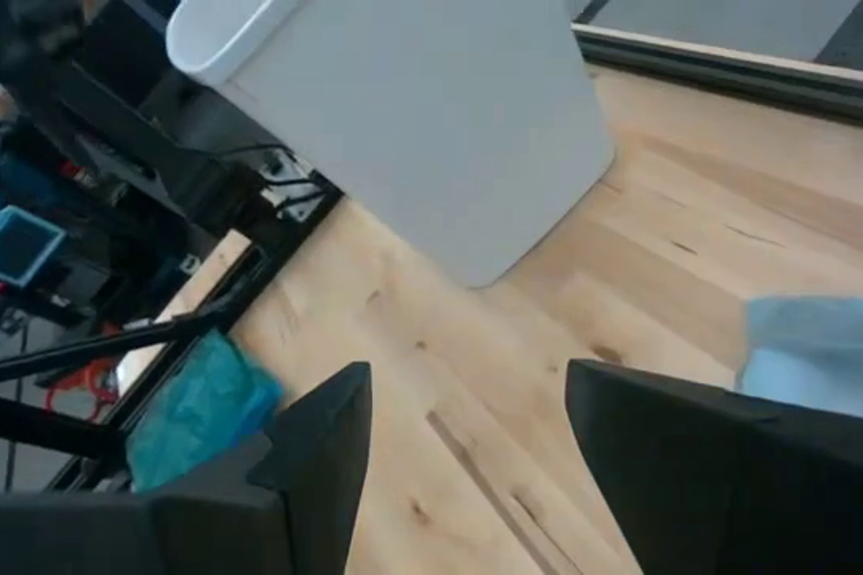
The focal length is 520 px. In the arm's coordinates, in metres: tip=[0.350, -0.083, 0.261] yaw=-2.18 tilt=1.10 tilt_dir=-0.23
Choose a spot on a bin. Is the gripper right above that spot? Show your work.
Bin: pixel (417, 118)
Spot straight below the gripper: (722, 548)
Offset right in the image ≈ -0.074 m
Offset up in the image ≈ 0.236 m
Image right, in the arm's axes = (cos(yaw), sin(yaw)) = (cos(-2.18), sin(-2.18)) = (-0.572, -0.820)
Image up, in the arm's axes = (-sin(yaw), cos(yaw)) = (0.820, -0.572)
Move = offset right × image right + offset up × image up = -0.074 × (-0.572, -0.820) + 0.236 × (0.820, -0.572) = (0.236, -0.074) m
Goal = tip + move = (0.350, -0.083) + (0.236, -0.074) = (0.586, -0.157) m
Distance to move = √(0.236² + (-0.074)²) = 0.247 m
Lined up (within 0.02 m)? 0.247 ≥ 0.02, so no
